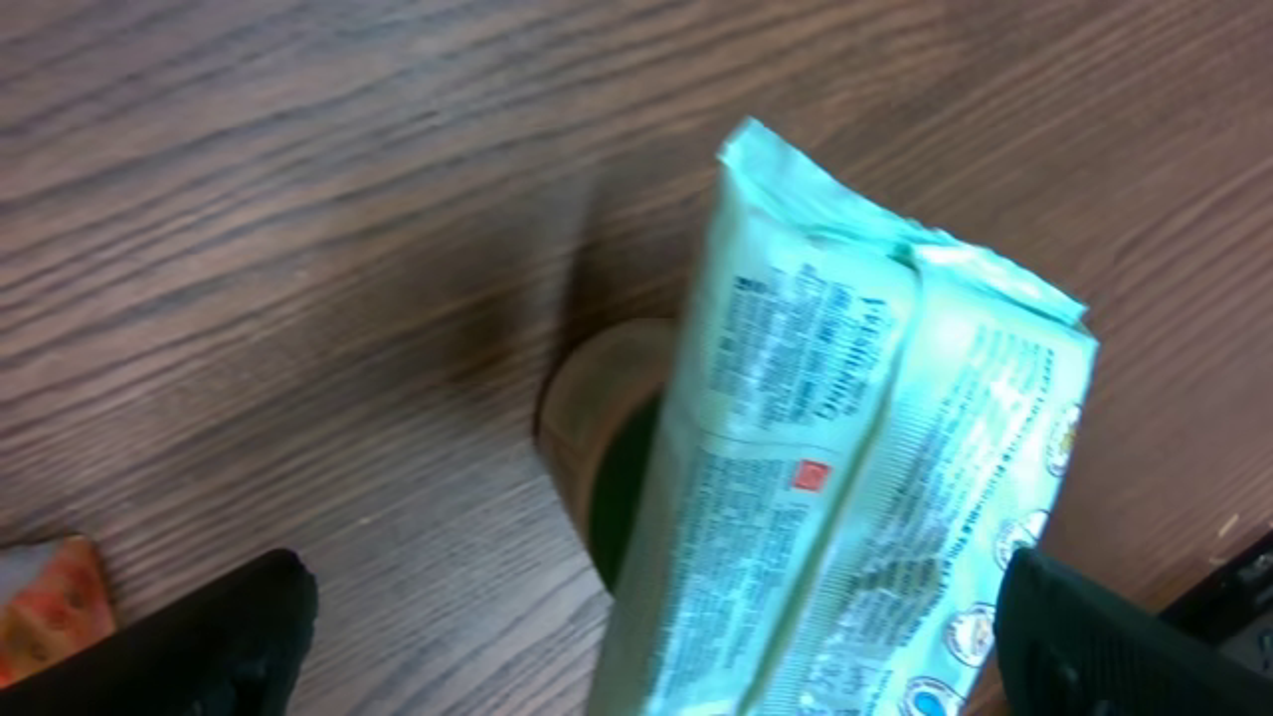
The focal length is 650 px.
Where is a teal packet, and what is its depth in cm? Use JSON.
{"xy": [882, 366], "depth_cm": 9.7}
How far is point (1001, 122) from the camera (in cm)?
22.7
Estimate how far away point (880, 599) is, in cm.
10.9
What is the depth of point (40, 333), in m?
0.151
